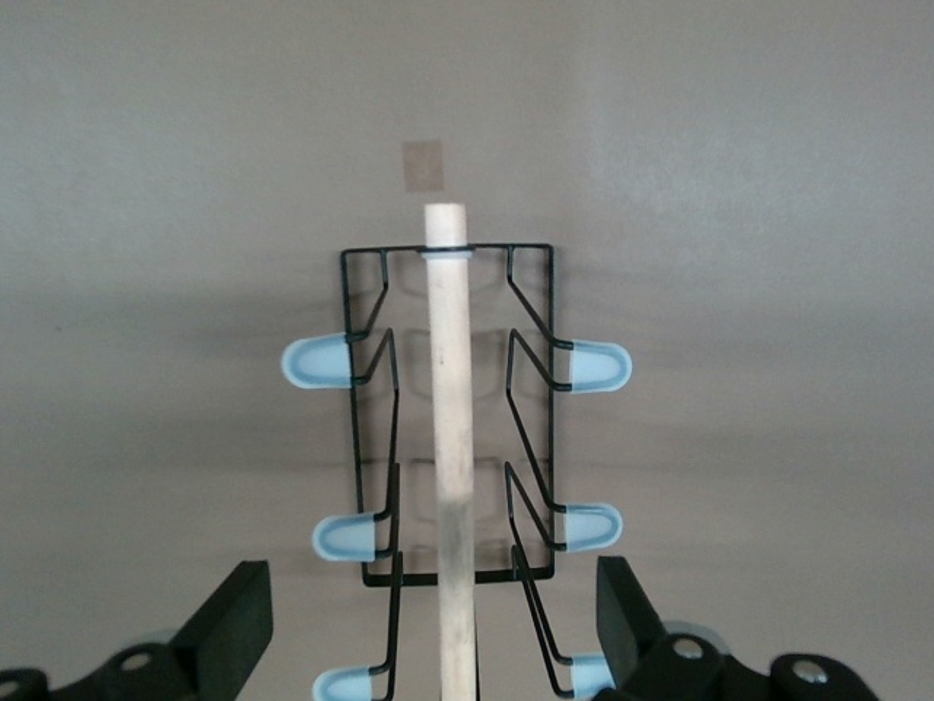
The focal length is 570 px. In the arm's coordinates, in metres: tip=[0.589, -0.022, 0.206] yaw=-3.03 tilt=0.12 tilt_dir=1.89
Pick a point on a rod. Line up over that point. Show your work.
Rod: pixel (445, 219)
Spot straight below the gripper: (440, 506)
Gap right in the picture ≈ 0.005 m
Gap up in the picture ≈ 0.100 m
Picture right, in the arm's axes = (cos(yaw), sin(yaw)) = (cos(-3.03), sin(-3.03)) = (-0.994, -0.111)
Picture up, in the arm's axes = (-sin(yaw), cos(yaw)) = (0.111, -0.994)
Move = gap right * picture right + gap up * picture up = 0.005 * (-0.994, -0.111) + 0.100 * (0.111, -0.994) = (0.006, -0.100) m
New position = tip + move = (0.589, -0.022) + (0.006, -0.100) = (0.595, -0.122) m
Distance to move = sqrt(0.006^2 + (-0.100)^2) = 0.100 m
Lined up to begin with (within 0.02 m)? 0.100 >= 0.02, so no
